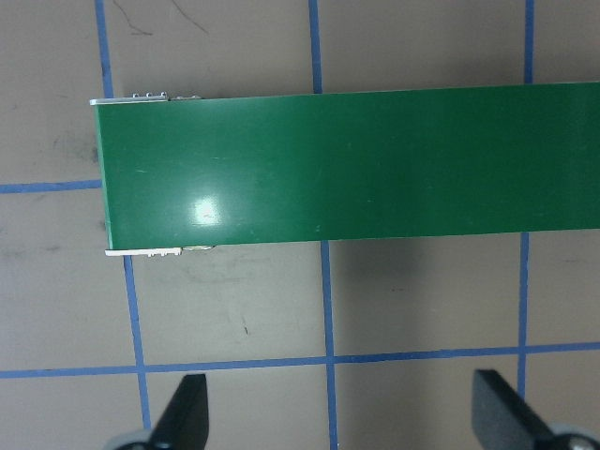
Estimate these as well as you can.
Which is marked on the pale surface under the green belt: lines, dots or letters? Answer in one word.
Lines
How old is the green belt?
The photo can't show how old the green belt is.
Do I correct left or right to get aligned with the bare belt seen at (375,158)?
Right.
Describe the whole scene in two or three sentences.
A long, empty green conveyor belt runs across the upper part of the view and out past the right edge, over a pale surface marked with a grid of blue lines. Metal fittings are visible at the belt's left end. Two dark gripper fingers show at the bottom edge.
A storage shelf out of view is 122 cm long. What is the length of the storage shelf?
The storage shelf is 122 cm long.
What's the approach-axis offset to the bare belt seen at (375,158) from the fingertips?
About 11 inches.
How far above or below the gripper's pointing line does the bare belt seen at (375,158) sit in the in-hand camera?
4 inches up.
